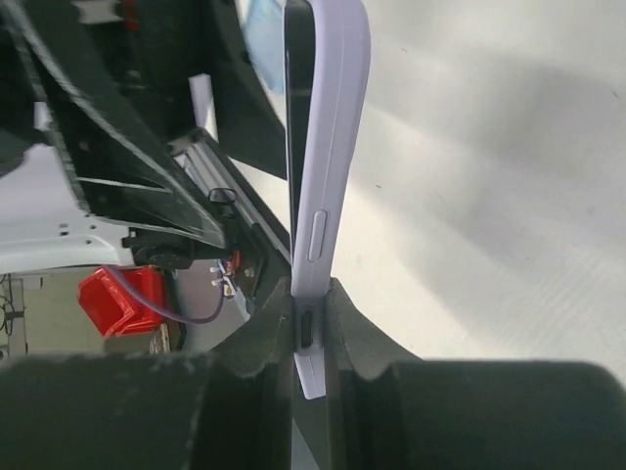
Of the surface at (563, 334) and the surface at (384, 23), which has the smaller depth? the surface at (563, 334)
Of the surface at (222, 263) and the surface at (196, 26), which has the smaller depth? the surface at (196, 26)
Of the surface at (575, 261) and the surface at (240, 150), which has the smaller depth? the surface at (575, 261)
